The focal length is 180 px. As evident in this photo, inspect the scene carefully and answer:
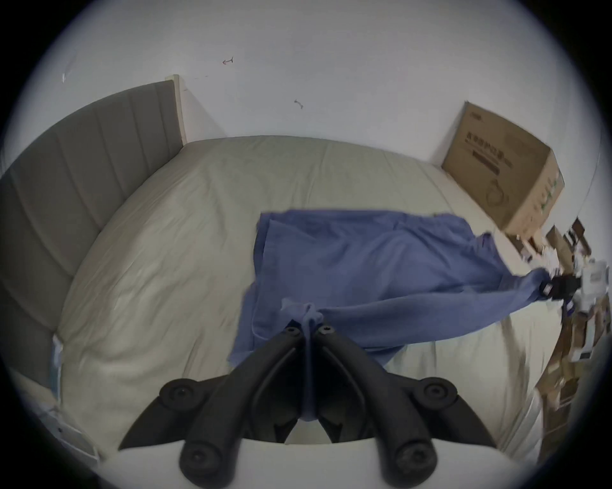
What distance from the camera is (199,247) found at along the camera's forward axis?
28.6 cm

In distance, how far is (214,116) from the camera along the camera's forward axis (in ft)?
2.16

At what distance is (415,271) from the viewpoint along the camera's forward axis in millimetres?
273

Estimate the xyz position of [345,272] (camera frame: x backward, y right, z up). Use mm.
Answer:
(-262, 57, -40)

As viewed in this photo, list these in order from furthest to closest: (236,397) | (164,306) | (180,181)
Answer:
(180,181) > (164,306) > (236,397)

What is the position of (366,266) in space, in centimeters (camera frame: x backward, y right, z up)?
(-26.9, 9.2, -3.3)

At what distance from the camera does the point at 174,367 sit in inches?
6.15

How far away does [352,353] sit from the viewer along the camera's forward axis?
0.224 ft

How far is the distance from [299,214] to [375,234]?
14.8 cm

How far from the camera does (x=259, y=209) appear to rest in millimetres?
369

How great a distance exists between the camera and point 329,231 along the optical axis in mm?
313

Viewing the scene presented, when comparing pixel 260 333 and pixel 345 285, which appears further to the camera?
pixel 345 285

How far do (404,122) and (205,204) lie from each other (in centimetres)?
98.0

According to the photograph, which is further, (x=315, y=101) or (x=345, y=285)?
(x=315, y=101)

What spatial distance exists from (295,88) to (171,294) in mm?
874

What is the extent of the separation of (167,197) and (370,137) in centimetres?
91.1

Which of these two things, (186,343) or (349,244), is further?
(349,244)

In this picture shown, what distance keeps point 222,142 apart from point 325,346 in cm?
88.5

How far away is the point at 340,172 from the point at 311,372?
21.41 inches

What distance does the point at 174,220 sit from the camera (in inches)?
12.85

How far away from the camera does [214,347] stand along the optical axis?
18.6cm

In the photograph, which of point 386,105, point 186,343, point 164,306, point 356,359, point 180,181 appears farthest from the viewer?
point 386,105

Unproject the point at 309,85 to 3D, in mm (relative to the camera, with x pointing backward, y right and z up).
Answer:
(-596, 13, 704)
